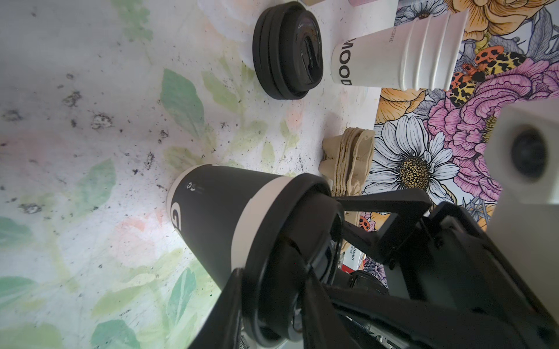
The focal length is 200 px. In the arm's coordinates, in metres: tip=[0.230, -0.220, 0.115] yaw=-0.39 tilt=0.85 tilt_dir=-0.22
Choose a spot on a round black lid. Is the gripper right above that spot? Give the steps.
Round black lid: at (291, 242)
Where the gripper would land: (173, 200)
Gap right in the picture ≈ 0.005 m
Gap up in the picture ≈ 0.022 m, ignoring height (the point only appears below the landing spot because of the viewpoint)
Picture right, in the arm's axes = (cos(yaw), sin(yaw)) = (cos(-0.39), sin(-0.39)) = (0.925, -0.380)
Picture up, in the arm's axes = (-sin(yaw), cos(yaw)) = (0.380, 0.925)
Move = gap right × picture right + gap up × picture up = 0.005 × (0.925, -0.380) + 0.022 × (0.380, 0.925) = (0.013, 0.018) m
New position = tip + move = (0.230, -0.220) + (0.013, 0.018) = (0.243, -0.202) m
Distance to move = √(0.013² + 0.018²) = 0.022 m
Lined up (within 0.02 m)? 0.022 ≥ 0.02, so no
